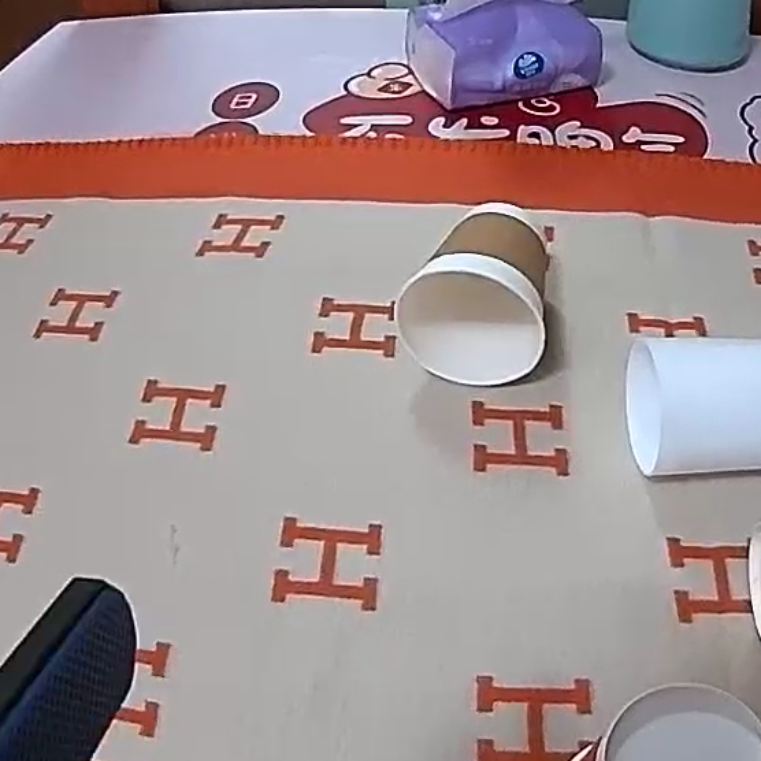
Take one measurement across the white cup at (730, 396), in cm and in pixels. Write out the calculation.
Physical span ≈ 6.1 cm
Opposite edges: (730, 338), (730, 471)
Span in pixels = 471 − 338 = 133 px
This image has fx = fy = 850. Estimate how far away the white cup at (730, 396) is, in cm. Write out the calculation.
Depth = focal length × physical span / span in pixels = 850 × 6.1 / 133 = 39.0 cm
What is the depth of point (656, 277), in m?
0.504
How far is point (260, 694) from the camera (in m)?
0.312
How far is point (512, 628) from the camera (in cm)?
33.8
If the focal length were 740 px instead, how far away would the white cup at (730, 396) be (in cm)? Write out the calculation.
Depth = focal length × physical span / span in pixels = 740 × 6.1 / 133 = 33.9 cm
